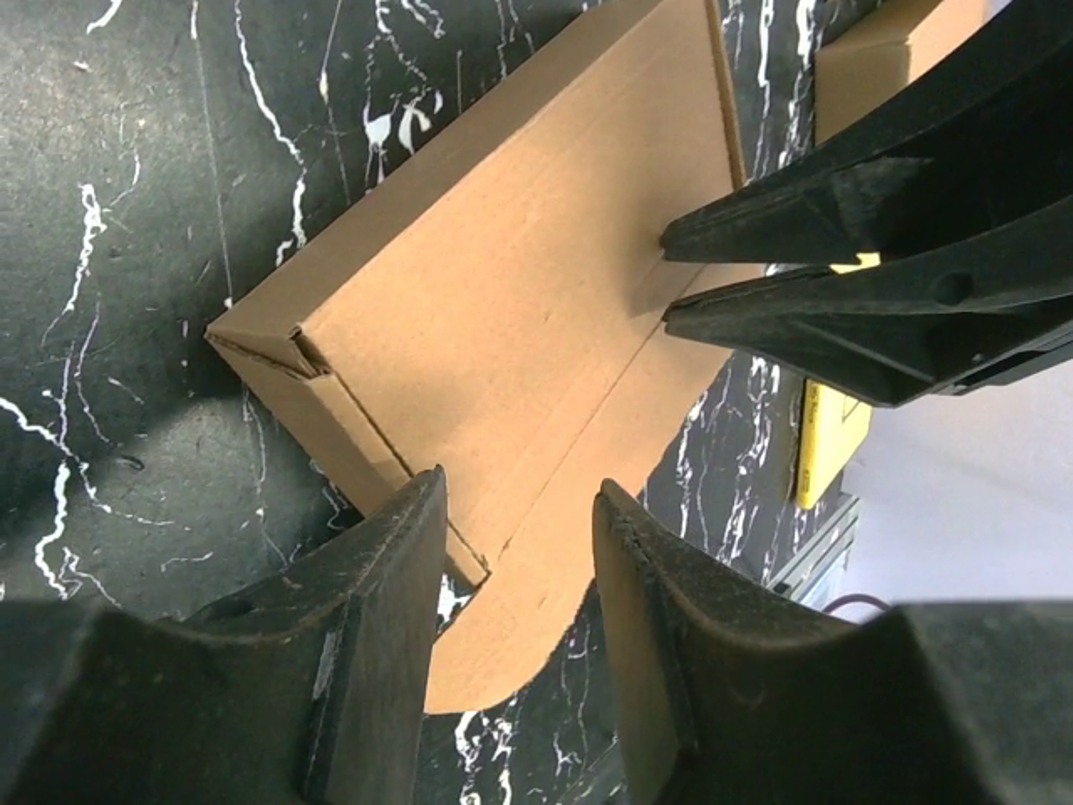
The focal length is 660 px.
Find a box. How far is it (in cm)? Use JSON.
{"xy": [503, 302], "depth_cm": 16.6}
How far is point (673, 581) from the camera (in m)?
0.09
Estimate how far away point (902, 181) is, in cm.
18.2
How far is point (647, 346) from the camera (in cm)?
22.1
